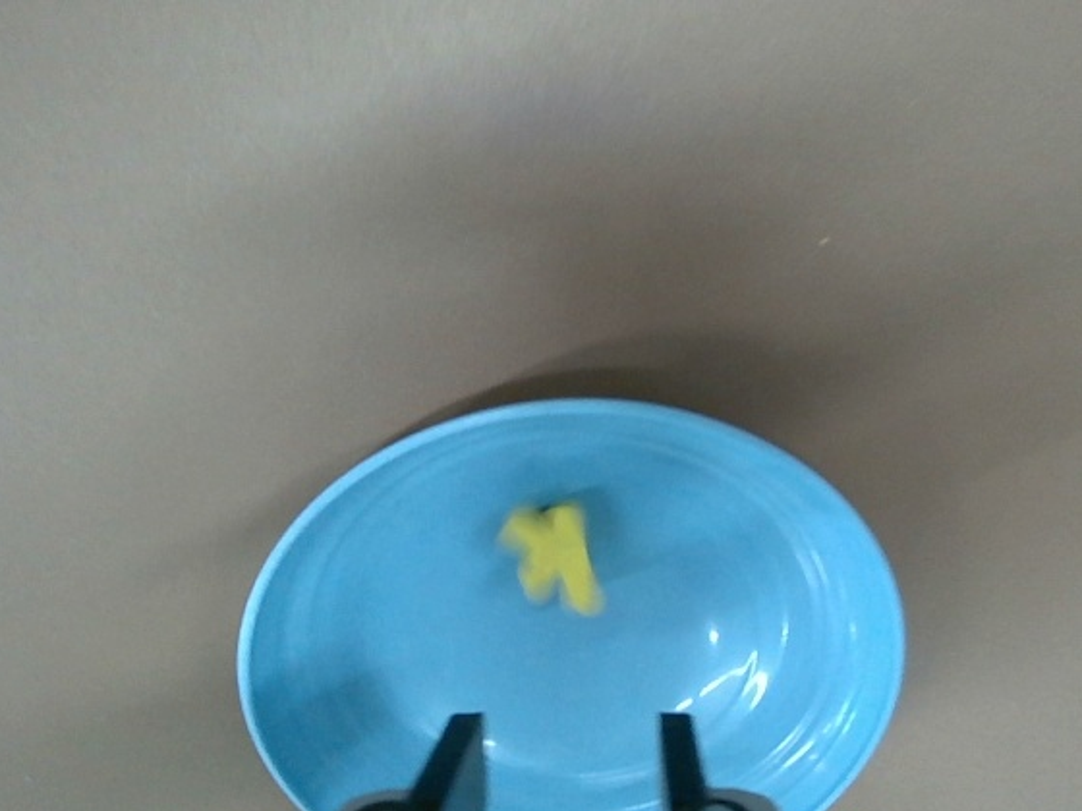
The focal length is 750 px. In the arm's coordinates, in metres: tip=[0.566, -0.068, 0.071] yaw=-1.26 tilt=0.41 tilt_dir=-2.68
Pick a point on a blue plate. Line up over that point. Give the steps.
Blue plate: at (750, 618)
Going straight down, the gripper lands at: (565, 582)
Gap right in the picture ≈ 0.058 m
Gap up in the picture ≈ -0.022 m
Picture right, in the arm's axes = (cos(yaw), sin(yaw)) = (cos(-1.26), sin(-1.26)) = (0.306, -0.952)
Picture up, in the arm's axes = (-sin(yaw), cos(yaw)) = (0.952, 0.306)
Move = gap right * picture right + gap up * picture up = 0.058 * (0.306, -0.952) + (-0.022) * (0.952, 0.306) = (-0.003, -0.062) m
New position = tip + move = (0.566, -0.068) + (-0.003, -0.062) = (0.563, -0.130) m
Distance to move = sqrt((-0.003)^2 + (-0.062)^2) = 0.062 m
Lined up already (within 0.02 m)? 0.062 >= 0.02, so no
